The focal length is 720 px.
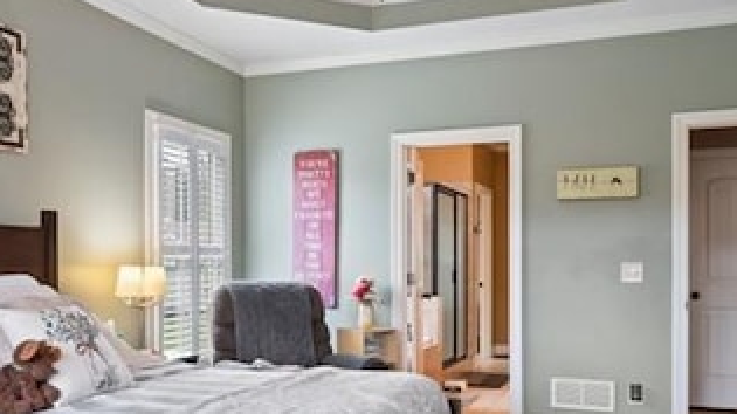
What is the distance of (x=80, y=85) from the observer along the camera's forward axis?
404cm

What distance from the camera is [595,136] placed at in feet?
15.9

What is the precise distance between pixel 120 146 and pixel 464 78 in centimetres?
237

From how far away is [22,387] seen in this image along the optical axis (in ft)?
7.58

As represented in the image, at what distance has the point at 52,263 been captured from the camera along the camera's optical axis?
3639 millimetres

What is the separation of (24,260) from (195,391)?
1.43 metres

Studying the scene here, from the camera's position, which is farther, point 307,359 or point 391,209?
point 391,209

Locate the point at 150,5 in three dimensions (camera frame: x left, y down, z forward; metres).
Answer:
(1.30, -1.19, 4.41)

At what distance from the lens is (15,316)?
8.57 ft

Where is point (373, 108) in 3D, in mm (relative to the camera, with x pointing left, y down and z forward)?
(-34, -712, 5378)

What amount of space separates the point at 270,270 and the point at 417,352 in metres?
1.31

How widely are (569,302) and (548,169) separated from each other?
3.01 ft

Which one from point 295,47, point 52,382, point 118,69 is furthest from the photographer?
point 295,47

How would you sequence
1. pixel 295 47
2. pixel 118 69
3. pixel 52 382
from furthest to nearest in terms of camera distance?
pixel 295 47, pixel 118 69, pixel 52 382

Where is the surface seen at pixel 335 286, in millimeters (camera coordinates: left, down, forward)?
(247, 606, 5379)

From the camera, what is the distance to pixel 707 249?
5951 mm

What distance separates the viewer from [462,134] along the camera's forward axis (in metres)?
5.13

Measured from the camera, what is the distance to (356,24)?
4837mm

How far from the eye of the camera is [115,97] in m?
4.31

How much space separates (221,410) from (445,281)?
19.1ft

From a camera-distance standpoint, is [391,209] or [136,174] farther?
[391,209]

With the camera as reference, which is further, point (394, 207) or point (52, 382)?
point (394, 207)

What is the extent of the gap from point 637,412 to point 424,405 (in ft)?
8.34
